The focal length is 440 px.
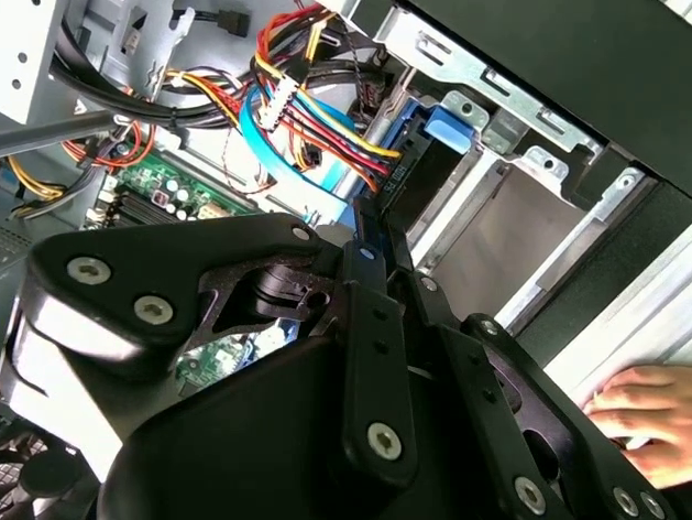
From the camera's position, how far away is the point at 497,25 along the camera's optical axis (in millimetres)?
126

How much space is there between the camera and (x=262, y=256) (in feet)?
0.328

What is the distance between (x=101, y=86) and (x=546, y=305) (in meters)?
0.240

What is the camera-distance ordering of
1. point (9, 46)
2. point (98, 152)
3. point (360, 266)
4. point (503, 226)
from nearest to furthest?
point (360, 266) → point (9, 46) → point (503, 226) → point (98, 152)

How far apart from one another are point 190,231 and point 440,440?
6.5 centimetres

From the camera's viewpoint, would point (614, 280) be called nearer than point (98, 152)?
Yes

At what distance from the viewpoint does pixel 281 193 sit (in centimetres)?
32.2

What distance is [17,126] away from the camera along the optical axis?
0.672ft

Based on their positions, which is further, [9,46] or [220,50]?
[220,50]

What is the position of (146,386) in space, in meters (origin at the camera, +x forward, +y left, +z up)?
(0.071, 0.033, -0.021)

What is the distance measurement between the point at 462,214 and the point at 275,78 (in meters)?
0.213

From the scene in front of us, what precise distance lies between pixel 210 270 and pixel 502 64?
0.106m

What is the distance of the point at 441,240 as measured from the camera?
333mm

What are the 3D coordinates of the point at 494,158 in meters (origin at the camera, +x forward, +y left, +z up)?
(0.159, -0.054, 0.037)

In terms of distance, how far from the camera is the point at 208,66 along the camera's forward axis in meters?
0.273

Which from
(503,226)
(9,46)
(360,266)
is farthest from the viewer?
(503,226)

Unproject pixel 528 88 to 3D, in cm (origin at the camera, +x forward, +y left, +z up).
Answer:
(13.6, -5.7, 5.4)

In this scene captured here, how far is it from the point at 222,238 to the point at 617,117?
0.405 feet

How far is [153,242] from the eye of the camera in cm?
8.3

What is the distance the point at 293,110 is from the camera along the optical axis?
0.481 ft

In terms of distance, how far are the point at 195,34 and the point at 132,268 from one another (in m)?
0.267

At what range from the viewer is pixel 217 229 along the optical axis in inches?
3.84

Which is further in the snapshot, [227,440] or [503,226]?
[503,226]
